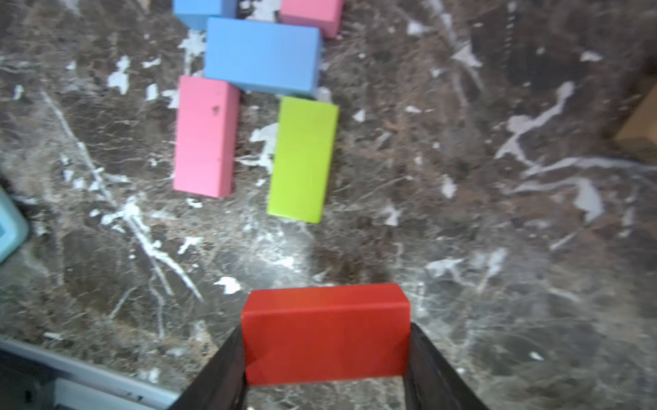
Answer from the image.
(1) From the camera's view, which of left or right makes the statement 'the wooden block at (192, 19) lies to the ___ of the green block at (306, 118)' untrue?
Solution: right
(2) Suppose a tracker confused the two and placed the pink block at (208, 107) at the red block at (318, 333)'s location. In the image, is its error toward the left or right?
Solution: right
(3) If the camera swivels sideways, in which direction, left or right, does the pink block at (208, 107) get centred before it is lost?
Solution: left
(4) If someone who confuses left with right were asked to point at the object on the right here, which would they point at, the green block at (306, 118) or the wooden block at (192, 19)?
Solution: the wooden block
